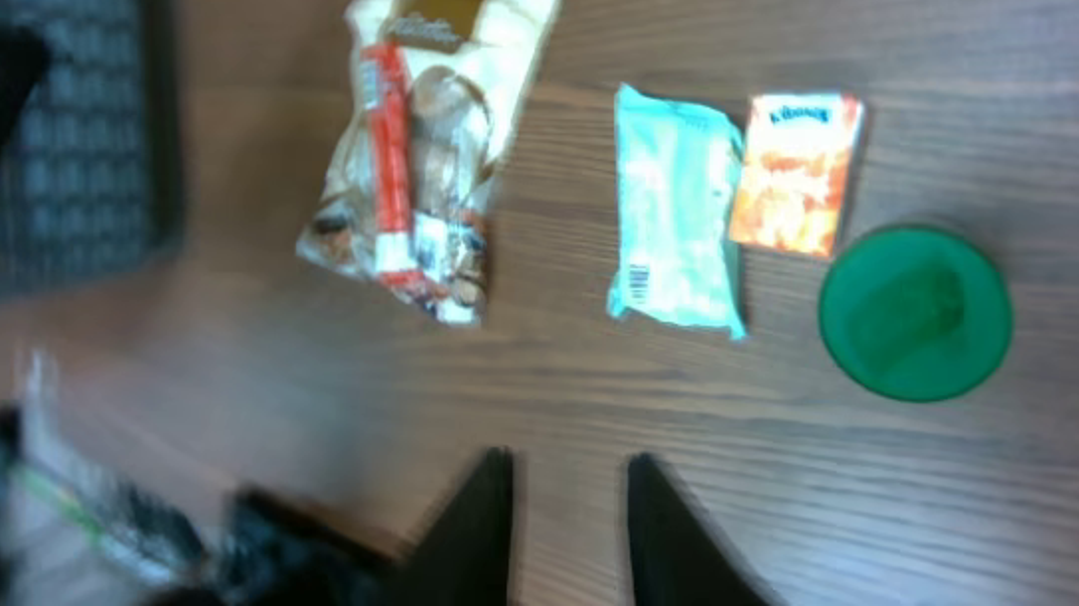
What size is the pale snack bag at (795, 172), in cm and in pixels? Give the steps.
True size ≈ 7.5 cm
Opposite edges: (782, 250), (809, 93)
Size in pixels = √((809 − 782)² + (250 − 93)²) = 159 px
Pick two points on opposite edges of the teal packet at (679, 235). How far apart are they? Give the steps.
True size ≈ 11.9 cm
Opposite edges: (676, 324), (684, 104)
Size in pixels = √((684 − 676)² + (324 − 104)²) = 220 px
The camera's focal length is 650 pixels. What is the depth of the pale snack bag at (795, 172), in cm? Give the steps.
Depth = focal length × true size / size in pixels = 650 × 7.5 / 159 = 30.7 cm
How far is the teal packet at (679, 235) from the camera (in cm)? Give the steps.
Depth = focal length × true size / size in pixels = 650 × 11.9 / 220 = 35.2 cm
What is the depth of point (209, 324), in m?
0.60
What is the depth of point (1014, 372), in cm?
29.1
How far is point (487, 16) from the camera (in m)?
0.40
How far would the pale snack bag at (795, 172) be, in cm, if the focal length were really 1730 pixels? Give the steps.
Depth = focal length × true size / size in pixels = 1730 × 7.5 / 159 = 81.6 cm
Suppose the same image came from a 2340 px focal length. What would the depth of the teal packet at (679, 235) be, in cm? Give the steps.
Depth = focal length × true size / size in pixels = 2340 × 11.9 / 220 = 126.6 cm
